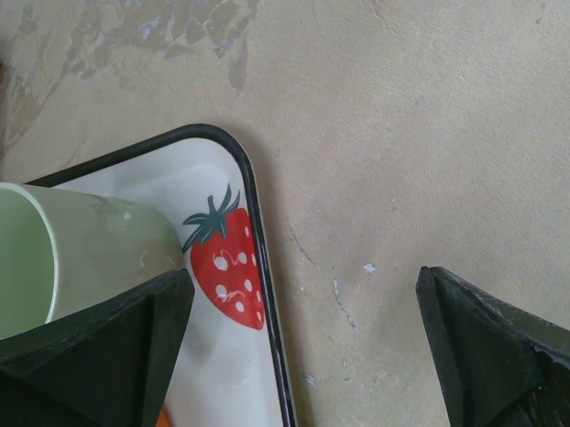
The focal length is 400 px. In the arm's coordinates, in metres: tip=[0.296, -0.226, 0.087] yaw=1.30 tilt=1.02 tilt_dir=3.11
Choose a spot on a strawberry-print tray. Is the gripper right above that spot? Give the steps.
Strawberry-print tray: at (181, 172)
Spot straight below the gripper: (358, 275)
Error right in the image ≈ -0.113 m
Error up in the image ≈ 0.064 m
Image right, in the arm's axes = (cos(yaw), sin(yaw)) = (cos(1.30), sin(1.30)) = (0.267, 0.964)
Image up, in the arm's axes = (-sin(yaw), cos(yaw)) = (-0.964, 0.267)
Move = error right × image right + error up × image up = -0.113 × (0.267, 0.964) + 0.064 × (-0.964, 0.267) = (-0.092, -0.092) m
Target = tip + move = (0.296, -0.226) + (-0.092, -0.092) = (0.204, -0.318) m
Length of the move = √((-0.092)² + (-0.092)²) = 0.130 m
Lined up (within 0.02 m)? 0.130 ≥ 0.02, so no
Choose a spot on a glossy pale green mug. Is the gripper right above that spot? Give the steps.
Glossy pale green mug: at (41, 252)
Spot straight below the gripper: (358, 275)
Error right in the image ≈ -0.175 m
Error up in the image ≈ 0.011 m
Image right, in the arm's axes = (cos(yaw), sin(yaw)) = (cos(1.30), sin(1.30)) = (0.267, 0.964)
Image up, in the arm's axes = (-sin(yaw), cos(yaw)) = (-0.964, 0.267)
Move = error right × image right + error up × image up = -0.175 × (0.267, 0.964) + 0.011 × (-0.964, 0.267) = (-0.057, -0.166) m
Target = tip + move = (0.296, -0.226) + (-0.057, -0.166) = (0.239, -0.392) m
Length of the move = √((-0.057)² + (-0.166)²) = 0.176 m
Lined up (within 0.02 m)? 0.176 ≥ 0.02, so no
